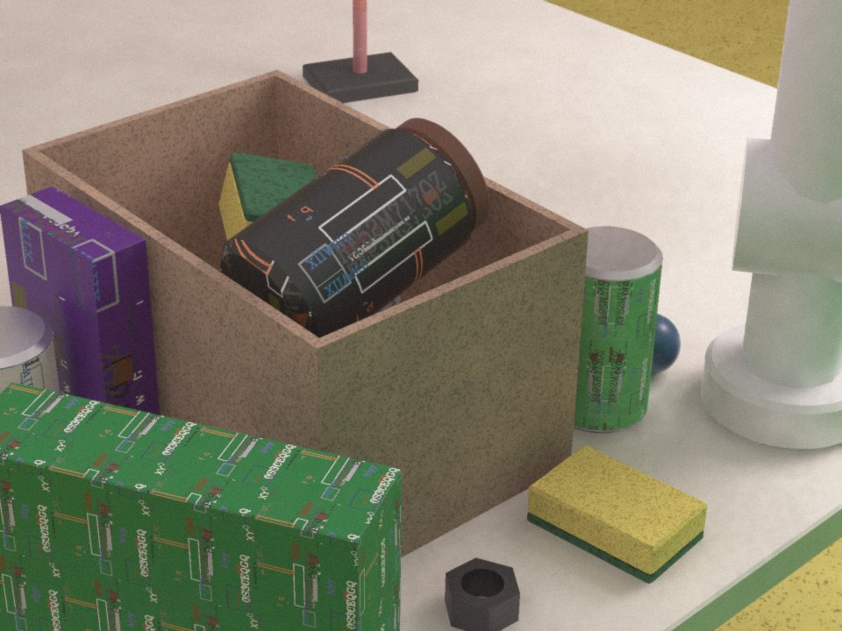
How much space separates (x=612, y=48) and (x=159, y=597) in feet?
3.208

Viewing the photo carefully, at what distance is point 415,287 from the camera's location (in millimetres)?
1129

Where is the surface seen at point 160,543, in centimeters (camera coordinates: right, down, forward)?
(-12.3, 10.8, 80.3)

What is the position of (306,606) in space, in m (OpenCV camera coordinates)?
(-0.053, 0.136, 0.792)

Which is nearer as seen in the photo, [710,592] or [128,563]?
[128,563]

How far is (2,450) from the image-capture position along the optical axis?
0.815 metres

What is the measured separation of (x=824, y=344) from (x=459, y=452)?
25.6cm

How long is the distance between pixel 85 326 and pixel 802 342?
0.445 meters

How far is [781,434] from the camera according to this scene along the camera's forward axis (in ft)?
3.562

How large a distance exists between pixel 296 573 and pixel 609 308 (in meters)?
0.344

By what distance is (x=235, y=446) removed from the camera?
82.0 centimetres

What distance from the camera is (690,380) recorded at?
116.2 centimetres

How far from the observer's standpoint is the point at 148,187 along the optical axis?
3.729 ft

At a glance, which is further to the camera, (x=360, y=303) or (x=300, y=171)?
(x=300, y=171)

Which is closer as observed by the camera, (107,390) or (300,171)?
(107,390)

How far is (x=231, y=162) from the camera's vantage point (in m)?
1.089

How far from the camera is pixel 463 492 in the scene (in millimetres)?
1012
